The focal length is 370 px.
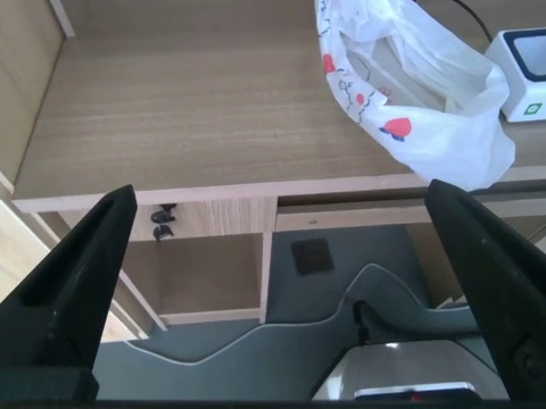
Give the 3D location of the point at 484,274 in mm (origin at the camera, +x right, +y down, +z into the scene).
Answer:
(54, 18, 101)

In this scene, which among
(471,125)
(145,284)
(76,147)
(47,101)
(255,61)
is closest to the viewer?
(471,125)

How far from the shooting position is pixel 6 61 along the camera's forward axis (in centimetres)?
43.6

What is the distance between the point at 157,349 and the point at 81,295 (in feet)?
3.362

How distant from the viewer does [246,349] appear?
101.6 cm

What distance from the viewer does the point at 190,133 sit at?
48.9 centimetres

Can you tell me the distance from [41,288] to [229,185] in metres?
0.363

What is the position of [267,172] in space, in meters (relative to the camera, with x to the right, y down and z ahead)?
(-0.006, -0.038, 0.458)

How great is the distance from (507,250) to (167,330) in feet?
3.439

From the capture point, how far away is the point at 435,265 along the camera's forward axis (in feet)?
3.593

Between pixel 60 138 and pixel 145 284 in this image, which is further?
pixel 145 284

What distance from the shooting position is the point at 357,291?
1.124m

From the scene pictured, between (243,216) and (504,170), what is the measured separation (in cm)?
32.6

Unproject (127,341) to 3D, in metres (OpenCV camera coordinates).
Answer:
(-0.399, 0.379, 1.006)

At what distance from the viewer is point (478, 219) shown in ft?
0.368

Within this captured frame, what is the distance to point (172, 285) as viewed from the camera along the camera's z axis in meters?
0.983

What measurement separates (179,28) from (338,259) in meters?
0.806

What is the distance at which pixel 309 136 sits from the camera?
0.496 metres

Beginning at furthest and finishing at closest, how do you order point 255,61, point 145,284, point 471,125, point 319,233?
1. point 319,233
2. point 145,284
3. point 255,61
4. point 471,125

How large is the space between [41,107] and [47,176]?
5.22 inches

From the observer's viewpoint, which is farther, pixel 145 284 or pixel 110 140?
pixel 145 284

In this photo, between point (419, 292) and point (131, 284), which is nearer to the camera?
point (131, 284)

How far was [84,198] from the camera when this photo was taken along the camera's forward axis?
17.00 inches
